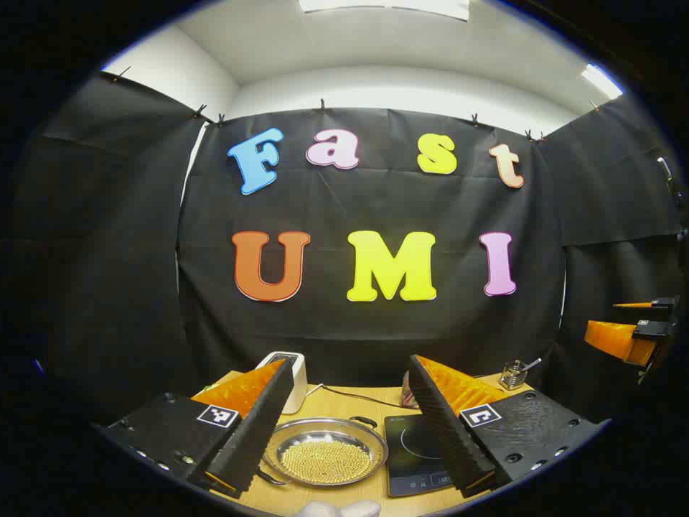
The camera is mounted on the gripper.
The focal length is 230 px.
- What's the 3D distance the wooden table near (358, 402) to point (263, 155)? Use centimeters. A rough figure will do. Return JSON.
- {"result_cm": 109}
- What's the 3D distance point (178, 357) to point (332, 130)? Use centimeters. A rough figure will do. Return JSON.
- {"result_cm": 127}
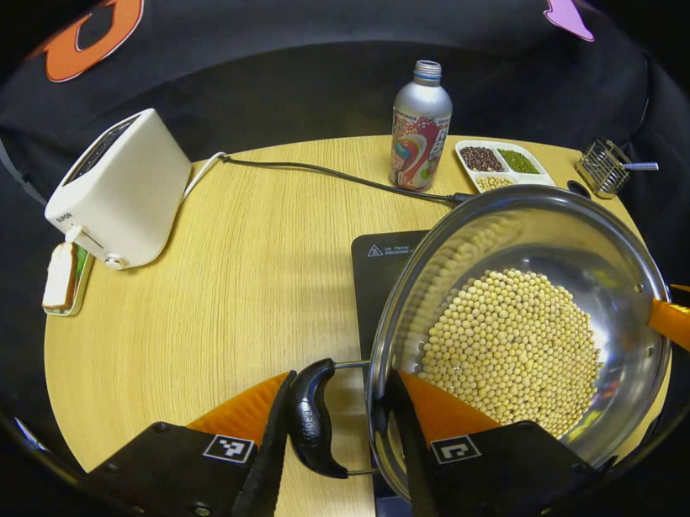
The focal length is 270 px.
- What's the 3D distance the pot near (522, 334) to point (193, 150)? Use centimeters. A rough figure will do. Return JSON.
- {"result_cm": 57}
- What's the 3D distance point (411, 148) to the drink bottle near (419, 129)? Use centimeters. A rough figure will do. Return JSON.
- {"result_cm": 3}
